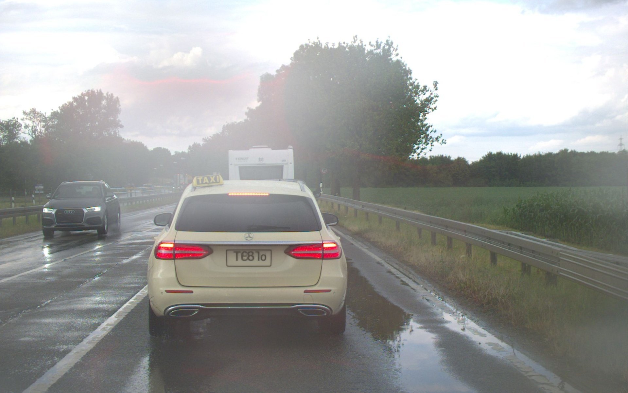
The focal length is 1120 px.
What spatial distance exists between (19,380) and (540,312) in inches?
203

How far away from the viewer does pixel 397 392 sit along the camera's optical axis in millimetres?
7944

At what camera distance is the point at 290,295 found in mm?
9407

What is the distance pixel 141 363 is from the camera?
30.1ft

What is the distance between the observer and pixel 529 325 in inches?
430

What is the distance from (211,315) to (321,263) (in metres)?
1.02

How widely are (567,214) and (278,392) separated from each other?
1368 inches

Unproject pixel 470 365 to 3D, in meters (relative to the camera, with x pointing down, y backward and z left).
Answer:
(1.39, -9.04, -1.28)

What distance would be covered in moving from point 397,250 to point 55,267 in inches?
280

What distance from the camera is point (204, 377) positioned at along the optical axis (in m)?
9.26

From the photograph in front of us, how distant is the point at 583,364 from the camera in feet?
28.8

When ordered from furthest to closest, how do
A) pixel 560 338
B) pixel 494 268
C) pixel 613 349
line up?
pixel 494 268
pixel 560 338
pixel 613 349

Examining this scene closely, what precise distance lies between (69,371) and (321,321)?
7.00 ft

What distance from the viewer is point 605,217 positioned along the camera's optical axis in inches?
1407

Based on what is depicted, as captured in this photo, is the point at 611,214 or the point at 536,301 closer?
the point at 536,301

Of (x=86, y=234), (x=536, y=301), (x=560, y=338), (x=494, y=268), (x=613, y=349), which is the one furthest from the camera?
(x=86, y=234)

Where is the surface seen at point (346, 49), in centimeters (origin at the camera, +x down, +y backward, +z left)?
(-942, -7464, -229)

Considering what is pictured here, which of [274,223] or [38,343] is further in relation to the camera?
[38,343]

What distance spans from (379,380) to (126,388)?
1940mm

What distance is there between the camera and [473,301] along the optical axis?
1346cm

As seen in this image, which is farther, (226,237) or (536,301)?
(536,301)

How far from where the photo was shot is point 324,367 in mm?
9209

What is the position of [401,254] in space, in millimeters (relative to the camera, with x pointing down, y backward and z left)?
(1187, -21757, -1731)
